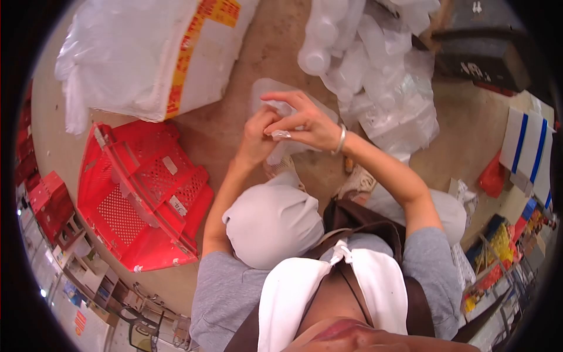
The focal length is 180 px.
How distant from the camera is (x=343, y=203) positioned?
0.380 meters

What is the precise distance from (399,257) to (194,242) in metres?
0.462

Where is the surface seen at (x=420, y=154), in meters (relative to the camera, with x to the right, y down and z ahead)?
(0.519, -0.073, 0.579)

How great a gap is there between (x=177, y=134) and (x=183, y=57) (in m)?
0.396

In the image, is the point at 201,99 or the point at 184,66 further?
the point at 201,99

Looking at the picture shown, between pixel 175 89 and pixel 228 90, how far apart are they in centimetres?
29.1

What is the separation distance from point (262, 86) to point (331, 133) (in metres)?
0.247

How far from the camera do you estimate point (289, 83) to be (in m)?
0.465

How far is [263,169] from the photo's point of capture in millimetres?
579

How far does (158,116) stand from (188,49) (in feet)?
0.382

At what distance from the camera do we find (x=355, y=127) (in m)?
0.541

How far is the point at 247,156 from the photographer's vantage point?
30.6cm

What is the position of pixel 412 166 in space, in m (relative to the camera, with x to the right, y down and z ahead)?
(0.480, -0.026, 0.590)

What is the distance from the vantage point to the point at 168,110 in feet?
0.725

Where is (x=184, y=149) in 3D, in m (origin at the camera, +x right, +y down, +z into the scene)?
(-0.372, -0.081, 0.548)

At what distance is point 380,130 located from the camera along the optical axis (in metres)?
0.516

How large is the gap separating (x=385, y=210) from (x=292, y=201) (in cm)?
29.8

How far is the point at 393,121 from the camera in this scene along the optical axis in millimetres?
495

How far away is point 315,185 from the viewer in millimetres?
631
